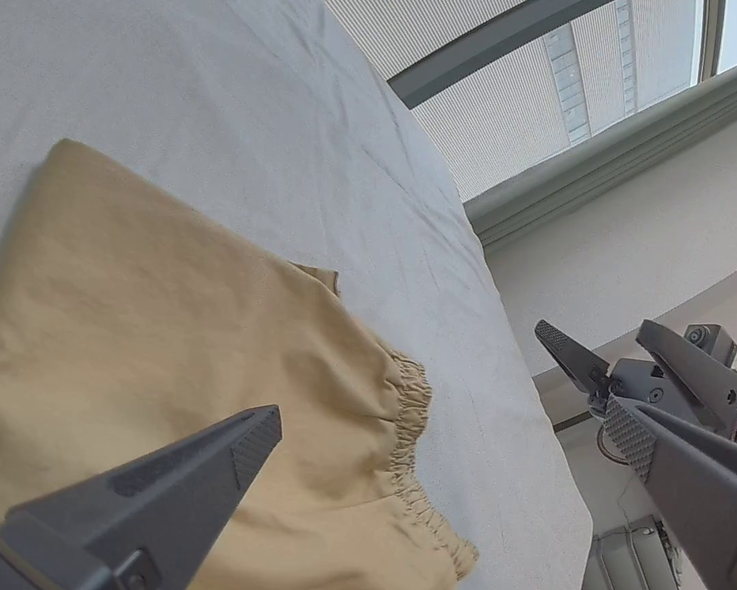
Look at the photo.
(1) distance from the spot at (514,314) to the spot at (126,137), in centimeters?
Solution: 187.6 cm
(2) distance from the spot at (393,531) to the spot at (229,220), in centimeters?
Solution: 21.1 cm
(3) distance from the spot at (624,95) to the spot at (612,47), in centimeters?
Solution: 30.9 cm
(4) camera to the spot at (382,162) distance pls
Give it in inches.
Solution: 23.3 in
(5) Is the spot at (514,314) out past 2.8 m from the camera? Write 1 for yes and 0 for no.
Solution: 0
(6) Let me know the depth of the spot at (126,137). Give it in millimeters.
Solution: 177 mm
